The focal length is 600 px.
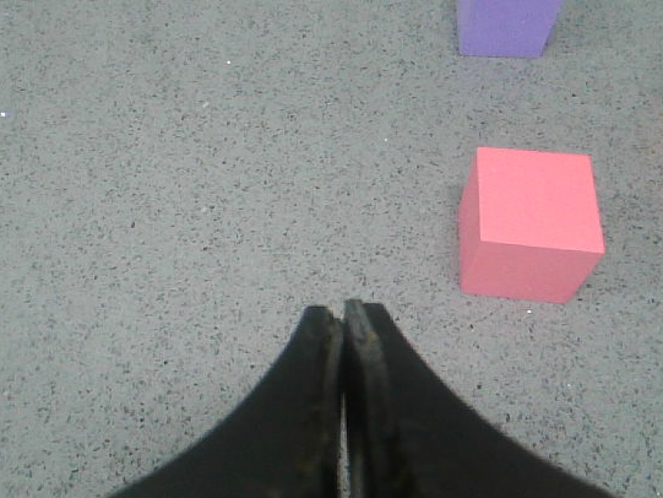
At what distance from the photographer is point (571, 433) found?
1.013ft

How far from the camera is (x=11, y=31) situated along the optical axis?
45.8cm

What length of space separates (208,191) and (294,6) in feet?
0.61

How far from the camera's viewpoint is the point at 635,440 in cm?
30.7

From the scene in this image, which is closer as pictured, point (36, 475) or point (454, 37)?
point (36, 475)

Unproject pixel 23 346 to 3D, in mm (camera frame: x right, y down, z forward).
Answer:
(-165, 52, 334)

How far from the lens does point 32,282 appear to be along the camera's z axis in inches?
13.85

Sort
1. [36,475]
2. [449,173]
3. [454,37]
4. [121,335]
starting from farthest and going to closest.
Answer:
[454,37]
[449,173]
[121,335]
[36,475]

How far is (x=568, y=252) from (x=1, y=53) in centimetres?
41.8

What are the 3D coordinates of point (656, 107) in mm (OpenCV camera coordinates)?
(228, -99, 416)

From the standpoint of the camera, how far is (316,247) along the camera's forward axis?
0.36 meters

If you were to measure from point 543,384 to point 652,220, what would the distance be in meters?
0.13

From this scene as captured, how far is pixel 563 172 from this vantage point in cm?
31.4

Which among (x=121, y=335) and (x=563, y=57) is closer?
(x=121, y=335)

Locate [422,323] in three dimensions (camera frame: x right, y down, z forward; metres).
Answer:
(0.051, 0.041, 0.338)

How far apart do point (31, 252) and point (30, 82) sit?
0.14 metres

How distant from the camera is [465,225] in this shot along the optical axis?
0.34m

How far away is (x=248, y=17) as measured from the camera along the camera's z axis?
46.6 cm

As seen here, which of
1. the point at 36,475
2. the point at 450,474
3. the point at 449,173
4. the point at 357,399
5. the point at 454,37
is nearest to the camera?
the point at 450,474

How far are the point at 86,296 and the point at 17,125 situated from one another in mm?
147

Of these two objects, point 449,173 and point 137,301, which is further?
point 449,173

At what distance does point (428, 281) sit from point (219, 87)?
0.679 feet

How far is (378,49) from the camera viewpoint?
1.465 feet
